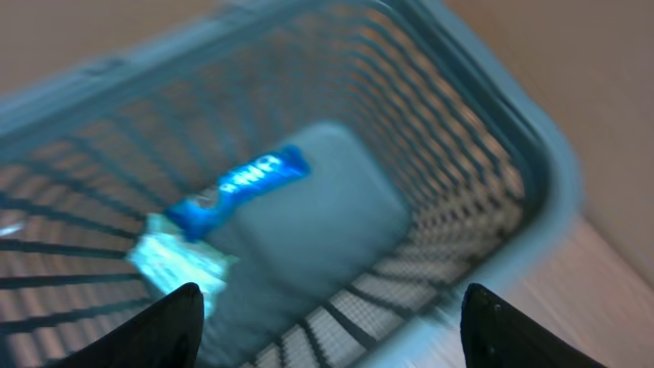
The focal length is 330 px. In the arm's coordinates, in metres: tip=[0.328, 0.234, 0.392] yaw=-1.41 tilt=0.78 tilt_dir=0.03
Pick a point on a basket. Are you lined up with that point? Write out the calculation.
Basket: pixel (434, 204)
Going straight down, the gripper lands at: (291, 294)
Offset right in the image ≈ 0.178 m
Offset up in the image ≈ 0.111 m
Image right, in the arm's axes = (cos(yaw), sin(yaw)) = (cos(-1.41), sin(-1.41)) = (0.160, -0.987)
Image up, in the arm's axes = (-sin(yaw), cos(yaw)) = (0.987, 0.160)
Move = offset right × image right + offset up × image up = 0.178 × (0.160, -0.987) + 0.111 × (0.987, 0.160) = (0.138, -0.158) m
Goal = tip + move = (0.328, 0.234) + (0.138, -0.158) = (0.466, 0.076) m
Length of the move = √(0.138² + (-0.158)²) = 0.210 m
Lined up (within 0.02 m)? 0.210 ≥ 0.02, so no
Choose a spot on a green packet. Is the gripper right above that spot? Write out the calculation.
Green packet: pixel (176, 262)
Going straight down, the gripper lands at: (291, 294)
Offset right in the image ≈ -0.146 m
Offset up in the image ≈ 0.036 m
Image right, in the arm's axes = (cos(yaw), sin(yaw)) = (cos(-1.41), sin(-1.41)) = (0.160, -0.987)
Image up, in the arm's axes = (-sin(yaw), cos(yaw)) = (0.987, 0.160)
Move = offset right × image right + offset up × image up = -0.146 × (0.160, -0.987) + 0.036 × (0.987, 0.160) = (0.012, 0.150) m
Goal = tip + move = (0.328, 0.234) + (0.012, 0.150) = (0.340, 0.384) m
Length of the move = √(0.012² + 0.150²) = 0.150 m
Lined up (within 0.02 m)? 0.150 ≥ 0.02, so no
